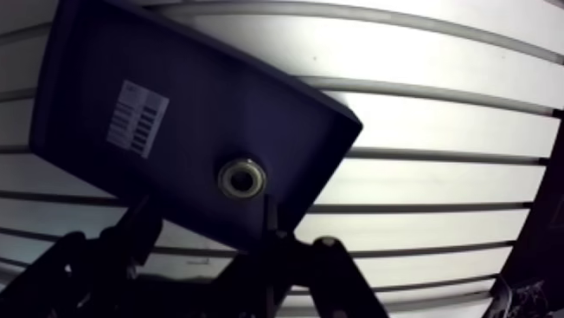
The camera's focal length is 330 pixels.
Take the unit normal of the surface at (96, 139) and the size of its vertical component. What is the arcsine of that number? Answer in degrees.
88
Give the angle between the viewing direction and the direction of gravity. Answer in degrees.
26
